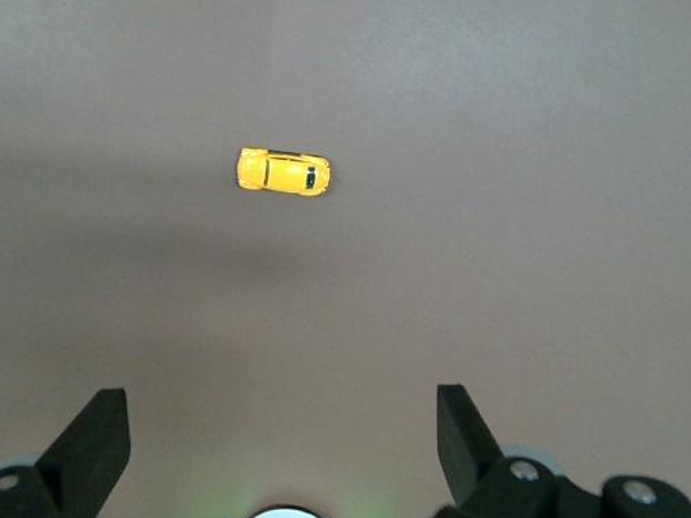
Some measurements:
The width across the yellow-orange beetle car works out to 44 mm.
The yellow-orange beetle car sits 583 mm from the camera.
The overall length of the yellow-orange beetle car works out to 105 mm.
